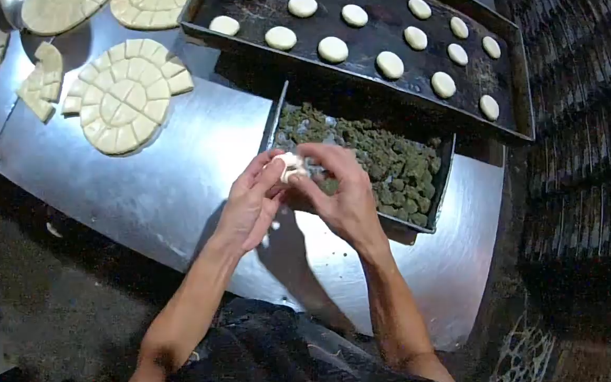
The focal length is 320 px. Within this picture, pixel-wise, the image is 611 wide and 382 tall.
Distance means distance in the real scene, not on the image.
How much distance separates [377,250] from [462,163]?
435 millimetres

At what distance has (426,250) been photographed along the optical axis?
65.1 cm

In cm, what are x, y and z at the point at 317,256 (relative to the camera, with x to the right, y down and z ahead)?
(2.5, 12.5, 61.3)

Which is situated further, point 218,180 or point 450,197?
point 450,197

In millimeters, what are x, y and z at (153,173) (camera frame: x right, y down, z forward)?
(-297, -32, 582)

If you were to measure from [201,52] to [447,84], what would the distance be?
55.0 cm

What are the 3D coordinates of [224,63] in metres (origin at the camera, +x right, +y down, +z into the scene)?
(-0.170, -0.277, 0.648)

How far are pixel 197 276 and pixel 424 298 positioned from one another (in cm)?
47.9

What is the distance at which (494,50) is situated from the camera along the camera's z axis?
2.294 feet

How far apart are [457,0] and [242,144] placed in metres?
0.730

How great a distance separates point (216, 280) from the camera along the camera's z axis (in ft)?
1.328

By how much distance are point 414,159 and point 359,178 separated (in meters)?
0.316

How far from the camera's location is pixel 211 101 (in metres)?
0.623

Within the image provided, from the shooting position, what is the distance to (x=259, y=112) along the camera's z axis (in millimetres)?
648

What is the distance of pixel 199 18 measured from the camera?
57.7 cm

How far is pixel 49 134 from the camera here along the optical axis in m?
0.545

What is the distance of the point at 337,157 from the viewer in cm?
40.0

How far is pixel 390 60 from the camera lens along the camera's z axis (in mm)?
614

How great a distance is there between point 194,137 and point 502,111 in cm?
72.4
